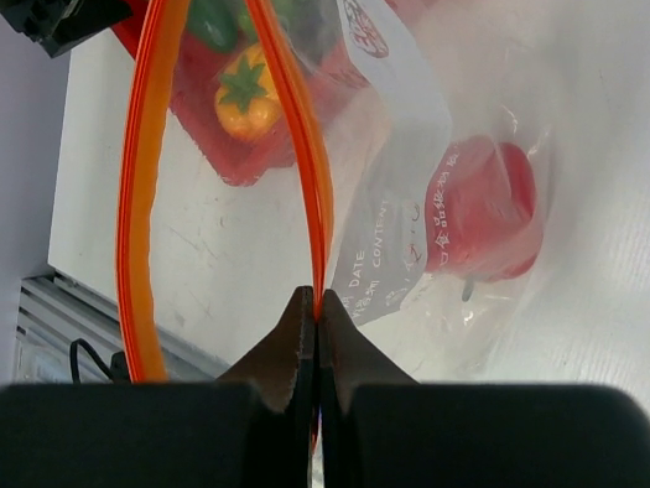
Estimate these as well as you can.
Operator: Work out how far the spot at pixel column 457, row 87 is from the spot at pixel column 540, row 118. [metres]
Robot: 0.062 metres
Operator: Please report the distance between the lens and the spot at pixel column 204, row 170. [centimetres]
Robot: I'd say 48.0 centimetres.
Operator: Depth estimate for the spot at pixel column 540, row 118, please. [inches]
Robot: 12.9 inches, roughly.
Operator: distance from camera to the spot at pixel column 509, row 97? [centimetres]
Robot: Maybe 33.7 centimetres.
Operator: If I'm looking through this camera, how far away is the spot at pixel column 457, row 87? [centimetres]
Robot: Somewhere near 35.1 centimetres.
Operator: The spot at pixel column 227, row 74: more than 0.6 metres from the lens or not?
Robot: No.
